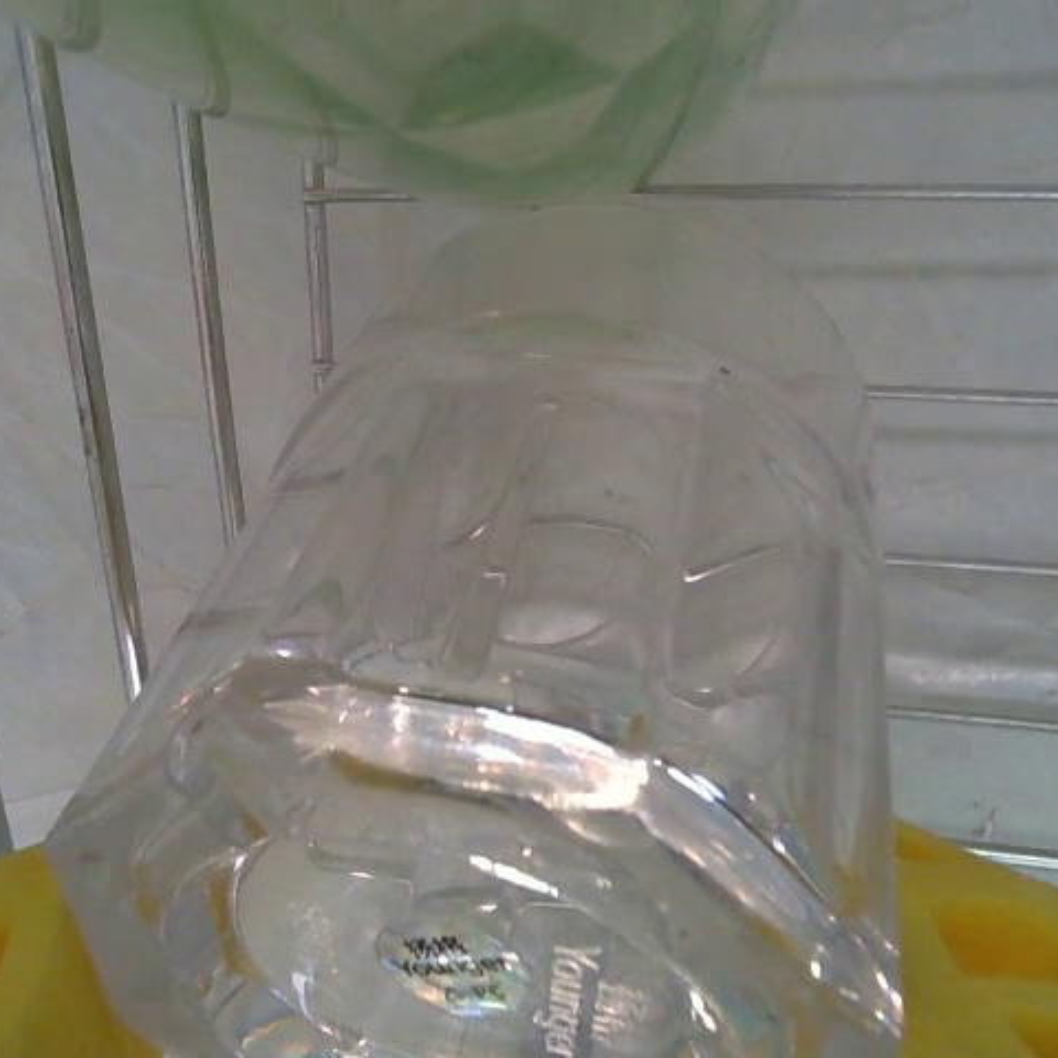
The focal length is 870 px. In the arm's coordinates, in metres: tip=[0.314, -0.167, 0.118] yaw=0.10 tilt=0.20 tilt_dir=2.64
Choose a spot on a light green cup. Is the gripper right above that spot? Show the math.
Light green cup: pixel (481, 78)
Going straight down, the gripper lands at: (548, 539)
Offset right in the picture ~ -0.013 m
Offset up in the picture ~ 0.089 m
Picture right, in the arm's axes = (cos(yaw), sin(yaw)) = (cos(0.10), sin(0.10)) = (0.995, 0.100)
Picture up, in the arm's axes = (-sin(yaw), cos(yaw)) = (-0.100, 0.995)
Move = offset right * picture right + offset up * picture up = -0.013 * (0.995, 0.100) + 0.089 * (-0.100, 0.995) = (-0.022, 0.087) m
Goal = tip + move = (0.314, -0.167) + (-0.022, 0.087) = (0.292, -0.080) m
Length of the move = sqrt((-0.022)**2 + 0.087**2) = 0.090 m
Lined up (within 0.02 m)? 0.090 >= 0.02, so no
